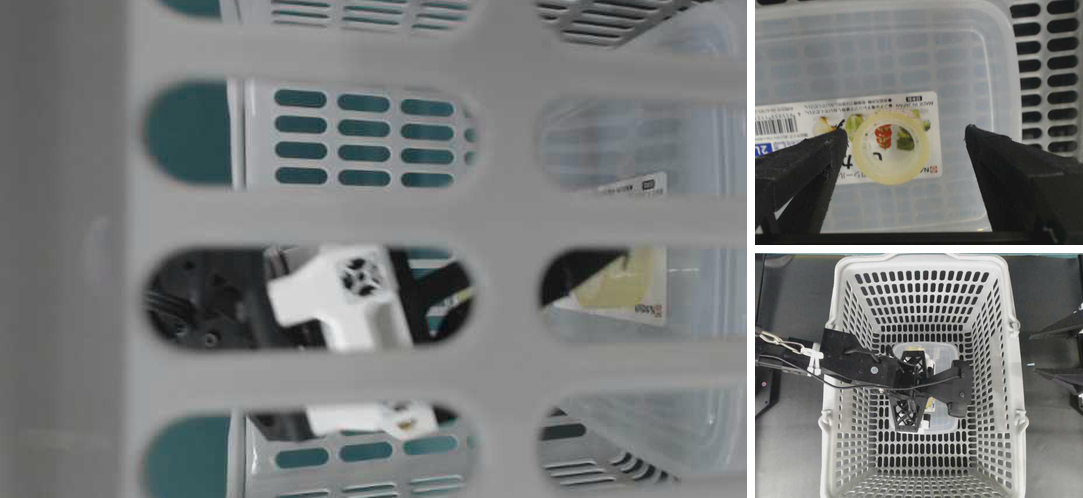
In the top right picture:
Q1. Checking: how far is the cellophane tape at pixel 891,148 from my camera right now, in mm?
A1. 191 millimetres

Q2. distance camera point 858,193
I need it in mm.
A2. 198 millimetres

Q3. Measure how far the cellophane tape at pixel 891,148 and point 984,16 are from each other. I need it in mm.
A3. 91 millimetres

